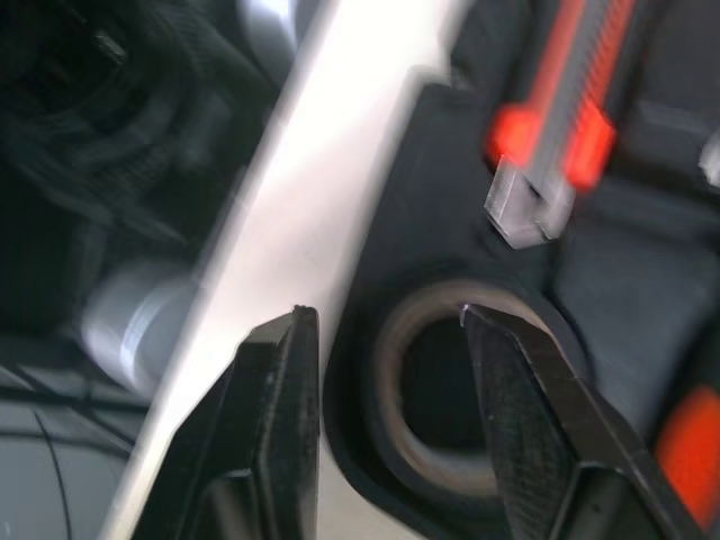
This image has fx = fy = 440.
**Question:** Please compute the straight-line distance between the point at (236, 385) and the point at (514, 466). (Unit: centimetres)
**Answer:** 4.7 cm or so.

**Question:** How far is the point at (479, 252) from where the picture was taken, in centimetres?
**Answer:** Depth: 12.9 cm.

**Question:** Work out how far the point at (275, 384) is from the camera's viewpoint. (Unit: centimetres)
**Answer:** 6.6 cm from the camera.

